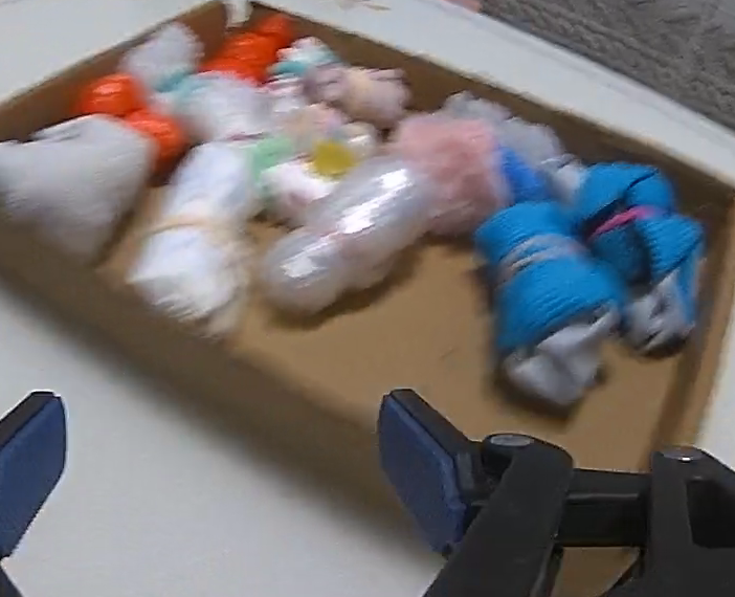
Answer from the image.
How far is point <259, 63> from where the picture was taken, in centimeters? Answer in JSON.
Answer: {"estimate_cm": 42.1}
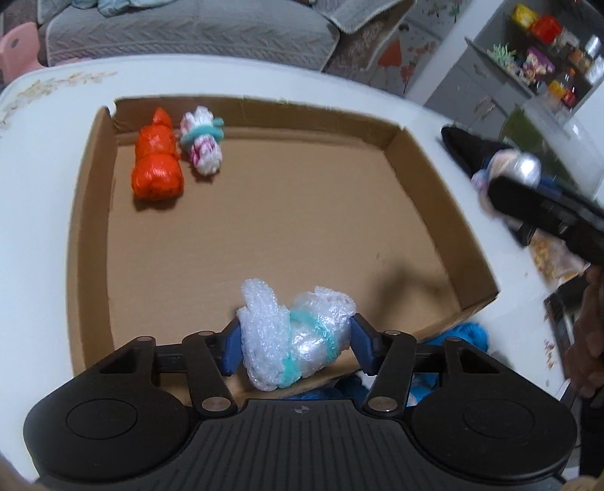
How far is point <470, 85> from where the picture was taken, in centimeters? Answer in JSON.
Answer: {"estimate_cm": 109.5}
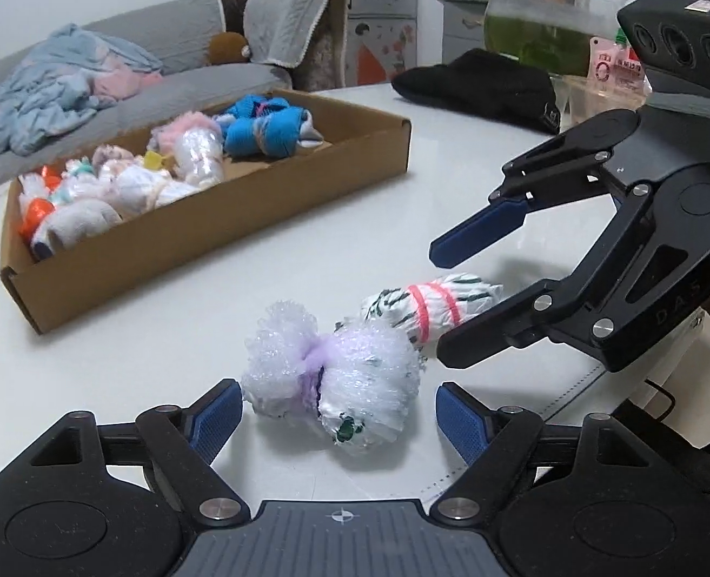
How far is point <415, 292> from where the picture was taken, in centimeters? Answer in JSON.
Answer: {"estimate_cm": 17.3}
